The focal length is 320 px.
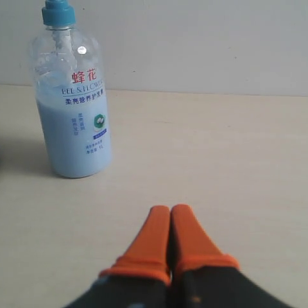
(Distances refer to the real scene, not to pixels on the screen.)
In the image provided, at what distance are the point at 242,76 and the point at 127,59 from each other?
9.49 inches

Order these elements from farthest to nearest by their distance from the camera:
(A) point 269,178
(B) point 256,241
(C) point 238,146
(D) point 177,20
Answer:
1. (D) point 177,20
2. (C) point 238,146
3. (A) point 269,178
4. (B) point 256,241

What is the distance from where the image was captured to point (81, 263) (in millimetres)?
323

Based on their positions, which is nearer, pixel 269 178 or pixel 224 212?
pixel 224 212

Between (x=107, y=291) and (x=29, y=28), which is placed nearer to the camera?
(x=107, y=291)

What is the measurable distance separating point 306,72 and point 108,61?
40.2cm

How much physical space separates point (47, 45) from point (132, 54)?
12.23 inches

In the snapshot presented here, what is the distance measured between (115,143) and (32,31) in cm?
32.3

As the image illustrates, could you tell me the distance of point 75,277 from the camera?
12.18 inches

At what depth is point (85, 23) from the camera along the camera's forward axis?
620 mm

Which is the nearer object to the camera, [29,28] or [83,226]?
[83,226]

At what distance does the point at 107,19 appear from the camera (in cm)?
61.0

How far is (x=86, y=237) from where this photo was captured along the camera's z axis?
1.149 feet

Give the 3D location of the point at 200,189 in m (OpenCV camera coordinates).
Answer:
(0.060, 0.046, 0.411)

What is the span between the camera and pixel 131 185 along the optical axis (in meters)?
0.422

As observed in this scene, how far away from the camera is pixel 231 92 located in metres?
0.664

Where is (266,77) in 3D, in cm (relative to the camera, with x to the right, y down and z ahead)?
(23.0, -15.6, 63.8)

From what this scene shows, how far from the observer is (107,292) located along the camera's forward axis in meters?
0.062

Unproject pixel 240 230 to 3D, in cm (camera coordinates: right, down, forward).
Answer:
(9.6, 8.5, 35.4)

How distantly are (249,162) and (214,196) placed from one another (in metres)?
0.096

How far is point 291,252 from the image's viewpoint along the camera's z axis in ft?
1.076

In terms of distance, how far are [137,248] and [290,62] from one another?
2.070ft

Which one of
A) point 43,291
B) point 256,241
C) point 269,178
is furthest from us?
point 269,178
